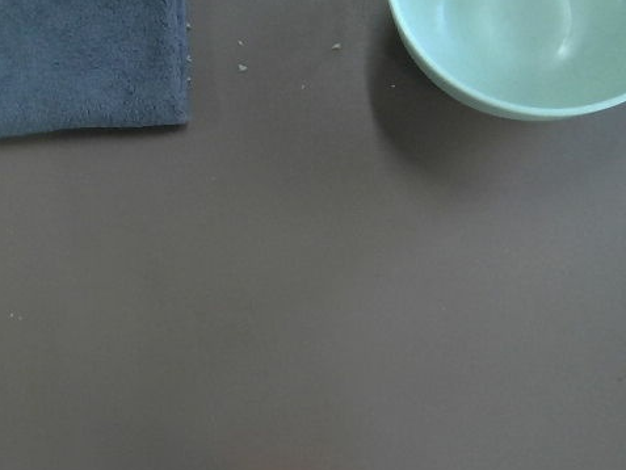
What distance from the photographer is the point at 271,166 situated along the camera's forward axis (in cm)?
31.1

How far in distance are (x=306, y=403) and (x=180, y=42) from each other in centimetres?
19.6

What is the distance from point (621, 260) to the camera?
298mm

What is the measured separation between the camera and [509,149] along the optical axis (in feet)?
1.004

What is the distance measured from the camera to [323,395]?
29.9 centimetres

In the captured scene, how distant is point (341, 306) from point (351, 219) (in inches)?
1.72

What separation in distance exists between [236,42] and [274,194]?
83mm

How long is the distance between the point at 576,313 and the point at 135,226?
224 mm

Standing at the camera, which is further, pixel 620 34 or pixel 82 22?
pixel 82 22

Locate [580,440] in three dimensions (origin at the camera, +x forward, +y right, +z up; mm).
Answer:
(292, 127, -98)

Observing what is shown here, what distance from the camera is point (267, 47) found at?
0.317 meters

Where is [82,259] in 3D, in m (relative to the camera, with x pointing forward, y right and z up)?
(0.312, -0.120, -0.013)

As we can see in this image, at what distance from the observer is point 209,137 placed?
314 mm

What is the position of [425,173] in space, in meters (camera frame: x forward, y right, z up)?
(0.307, 0.056, 0.031)

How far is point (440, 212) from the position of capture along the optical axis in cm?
30.5

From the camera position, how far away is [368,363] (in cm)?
30.0

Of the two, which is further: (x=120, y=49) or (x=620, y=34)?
(x=120, y=49)

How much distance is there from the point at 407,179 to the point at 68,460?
223mm

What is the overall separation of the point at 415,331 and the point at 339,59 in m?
0.143

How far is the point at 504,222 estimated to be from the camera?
30.3cm
